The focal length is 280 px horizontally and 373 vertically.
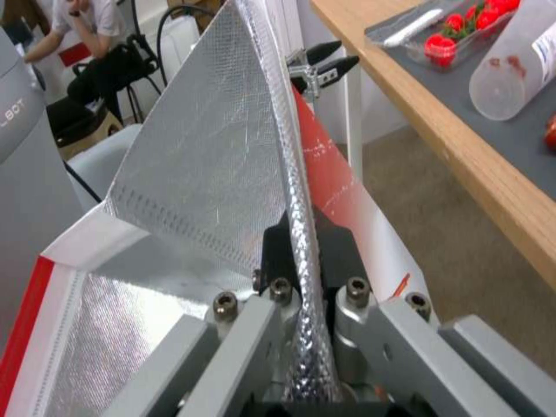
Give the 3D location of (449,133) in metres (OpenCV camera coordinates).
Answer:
(0.197, -0.068, 0.323)

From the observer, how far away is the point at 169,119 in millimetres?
187

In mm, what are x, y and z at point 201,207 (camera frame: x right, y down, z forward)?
(-61, -2, 217)

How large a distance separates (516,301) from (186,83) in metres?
1.111

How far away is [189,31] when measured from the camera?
2.648 metres

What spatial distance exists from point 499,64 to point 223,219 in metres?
0.299

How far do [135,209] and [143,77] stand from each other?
2307 mm

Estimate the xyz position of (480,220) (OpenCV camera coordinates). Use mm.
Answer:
(783, 28, 1085)

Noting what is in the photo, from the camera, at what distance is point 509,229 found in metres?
0.241

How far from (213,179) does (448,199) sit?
1.244 metres

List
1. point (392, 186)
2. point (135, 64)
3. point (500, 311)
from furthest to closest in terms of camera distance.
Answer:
point (135, 64), point (392, 186), point (500, 311)

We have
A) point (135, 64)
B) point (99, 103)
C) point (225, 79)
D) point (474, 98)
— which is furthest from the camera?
point (135, 64)

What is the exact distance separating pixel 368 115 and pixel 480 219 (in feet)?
2.145

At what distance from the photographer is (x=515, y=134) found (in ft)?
0.956

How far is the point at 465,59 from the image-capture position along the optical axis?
0.396 metres

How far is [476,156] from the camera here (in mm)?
290

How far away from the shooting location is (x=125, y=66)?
200.0 cm

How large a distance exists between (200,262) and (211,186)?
57 millimetres

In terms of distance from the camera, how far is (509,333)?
2.761ft

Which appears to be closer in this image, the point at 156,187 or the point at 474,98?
the point at 156,187

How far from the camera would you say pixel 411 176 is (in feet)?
4.341

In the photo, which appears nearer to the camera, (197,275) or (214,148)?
(214,148)

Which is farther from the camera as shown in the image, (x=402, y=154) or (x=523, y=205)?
(x=402, y=154)
